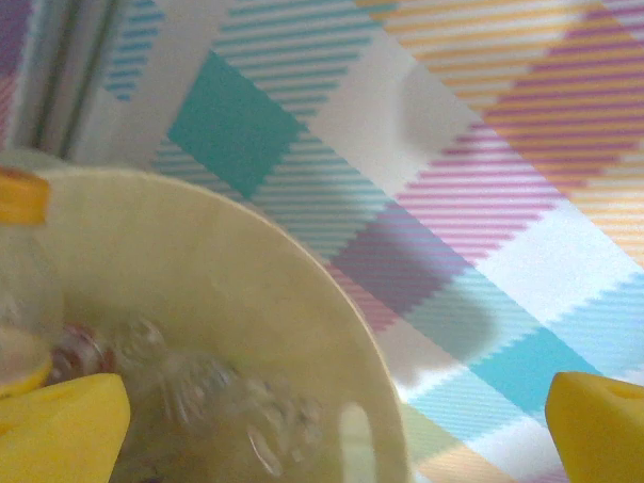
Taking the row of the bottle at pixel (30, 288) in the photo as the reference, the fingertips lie below it.
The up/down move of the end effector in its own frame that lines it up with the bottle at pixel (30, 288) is 1.6 in down.
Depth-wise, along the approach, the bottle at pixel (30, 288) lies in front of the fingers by 4.1 in.
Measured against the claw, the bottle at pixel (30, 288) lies left.
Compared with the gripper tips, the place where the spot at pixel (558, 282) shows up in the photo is higher.
